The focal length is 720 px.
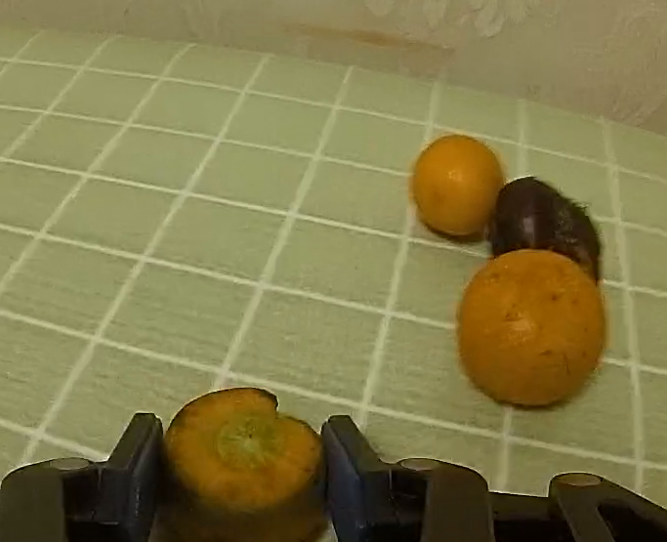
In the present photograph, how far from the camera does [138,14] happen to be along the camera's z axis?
0.347 metres

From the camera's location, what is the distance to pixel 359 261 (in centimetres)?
22.9

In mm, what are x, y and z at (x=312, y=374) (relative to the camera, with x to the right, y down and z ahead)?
(-6, 28, 195)

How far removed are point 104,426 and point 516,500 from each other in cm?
11.7

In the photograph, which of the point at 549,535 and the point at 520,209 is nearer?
the point at 549,535

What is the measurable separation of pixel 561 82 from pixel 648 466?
203 millimetres

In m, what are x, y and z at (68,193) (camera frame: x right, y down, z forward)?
(-0.092, -0.027, 0.243)

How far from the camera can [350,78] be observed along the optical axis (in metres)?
0.312

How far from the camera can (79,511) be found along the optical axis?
9.3 cm

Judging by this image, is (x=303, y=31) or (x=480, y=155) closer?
(x=480, y=155)

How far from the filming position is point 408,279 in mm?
225

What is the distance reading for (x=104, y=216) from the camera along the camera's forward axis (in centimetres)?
23.6

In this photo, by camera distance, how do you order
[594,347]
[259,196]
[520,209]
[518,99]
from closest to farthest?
[594,347] < [520,209] < [259,196] < [518,99]

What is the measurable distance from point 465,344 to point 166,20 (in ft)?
0.805

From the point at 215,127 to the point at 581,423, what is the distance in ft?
0.567

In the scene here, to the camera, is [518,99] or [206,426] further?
[518,99]

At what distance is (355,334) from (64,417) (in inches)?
3.26

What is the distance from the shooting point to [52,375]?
186 mm

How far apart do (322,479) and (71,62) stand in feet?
0.830

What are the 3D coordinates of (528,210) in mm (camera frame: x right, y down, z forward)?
(58, -18, 213)

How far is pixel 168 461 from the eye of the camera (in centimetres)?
12.8

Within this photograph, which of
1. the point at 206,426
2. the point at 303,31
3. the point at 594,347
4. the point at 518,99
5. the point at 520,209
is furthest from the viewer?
the point at 303,31

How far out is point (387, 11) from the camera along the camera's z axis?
1.063 ft
